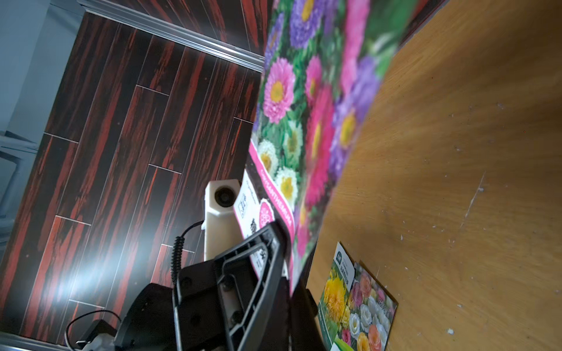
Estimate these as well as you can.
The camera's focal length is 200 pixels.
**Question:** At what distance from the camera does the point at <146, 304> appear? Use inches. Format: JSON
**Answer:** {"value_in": 7}

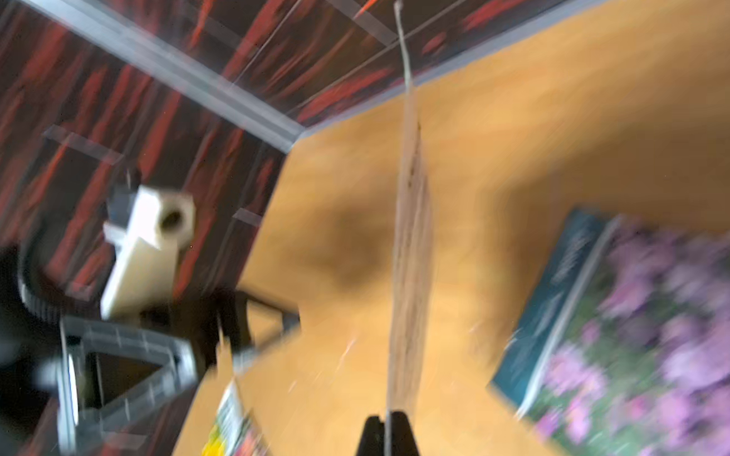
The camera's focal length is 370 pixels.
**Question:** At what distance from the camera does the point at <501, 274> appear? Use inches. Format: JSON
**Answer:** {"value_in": 10}

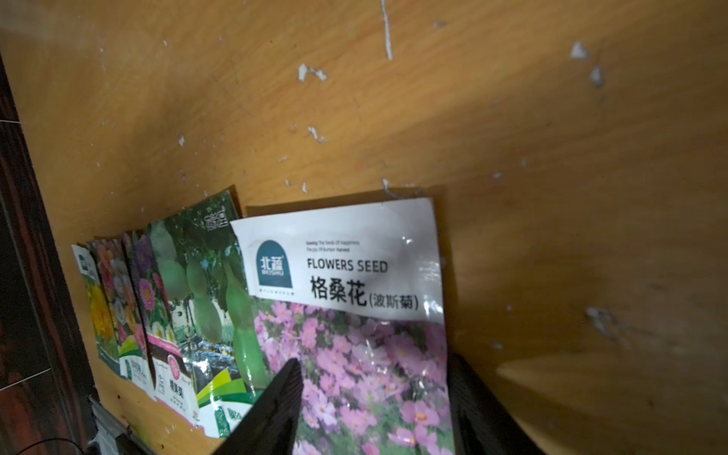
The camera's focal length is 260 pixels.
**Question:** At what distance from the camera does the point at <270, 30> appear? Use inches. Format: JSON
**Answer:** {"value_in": 5}

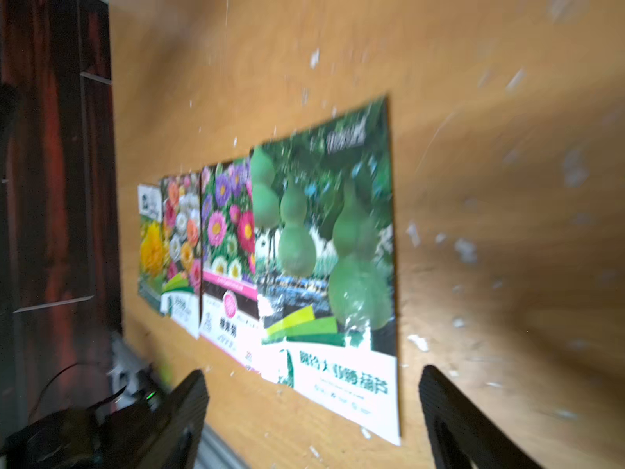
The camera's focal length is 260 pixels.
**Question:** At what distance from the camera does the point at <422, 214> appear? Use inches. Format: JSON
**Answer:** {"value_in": 5}

